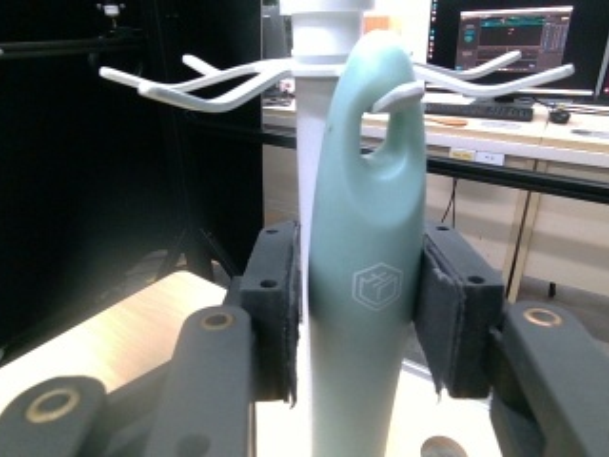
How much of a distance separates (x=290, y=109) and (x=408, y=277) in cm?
166.7

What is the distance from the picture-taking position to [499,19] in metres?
1.439

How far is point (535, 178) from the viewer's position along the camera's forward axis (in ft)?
2.976

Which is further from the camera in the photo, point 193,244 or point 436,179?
point 193,244

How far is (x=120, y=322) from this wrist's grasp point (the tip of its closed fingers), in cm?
65.5

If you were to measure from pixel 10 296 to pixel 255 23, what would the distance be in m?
1.218

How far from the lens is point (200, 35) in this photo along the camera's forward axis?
58.20 inches

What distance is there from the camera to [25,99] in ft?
4.187

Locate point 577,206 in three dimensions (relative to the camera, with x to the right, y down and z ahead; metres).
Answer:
(0.831, -0.066, 1.224)

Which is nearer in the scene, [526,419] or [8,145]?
[526,419]

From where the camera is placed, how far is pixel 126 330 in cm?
65.3

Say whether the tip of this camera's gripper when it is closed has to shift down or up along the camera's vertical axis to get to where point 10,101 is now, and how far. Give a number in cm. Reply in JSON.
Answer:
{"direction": "up", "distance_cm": 38.2}

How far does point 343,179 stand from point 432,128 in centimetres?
138.5

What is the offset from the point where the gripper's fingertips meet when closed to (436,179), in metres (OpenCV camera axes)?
(0.447, -0.175, 1.308)

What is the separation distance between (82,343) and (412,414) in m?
0.487

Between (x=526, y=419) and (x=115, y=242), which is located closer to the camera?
(x=526, y=419)

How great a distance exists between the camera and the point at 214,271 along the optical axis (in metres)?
1.877

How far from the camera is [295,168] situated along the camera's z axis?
5.775ft

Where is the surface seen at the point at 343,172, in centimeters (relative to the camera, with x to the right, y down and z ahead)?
(0.8, -1.1, 8.2)

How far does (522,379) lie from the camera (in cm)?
6.2

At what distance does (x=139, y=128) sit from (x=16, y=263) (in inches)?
25.07

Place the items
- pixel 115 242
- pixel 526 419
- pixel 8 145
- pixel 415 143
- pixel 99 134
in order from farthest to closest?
pixel 115 242, pixel 99 134, pixel 8 145, pixel 415 143, pixel 526 419

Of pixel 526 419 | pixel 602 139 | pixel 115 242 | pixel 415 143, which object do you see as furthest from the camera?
pixel 115 242

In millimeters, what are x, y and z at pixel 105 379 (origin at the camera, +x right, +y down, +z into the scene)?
(-269, 205, 566)

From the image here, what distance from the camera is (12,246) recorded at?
1358mm

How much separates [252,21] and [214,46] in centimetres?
18.1

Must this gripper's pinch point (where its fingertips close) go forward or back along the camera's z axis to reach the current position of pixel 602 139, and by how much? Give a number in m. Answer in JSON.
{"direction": "forward", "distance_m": 1.045}
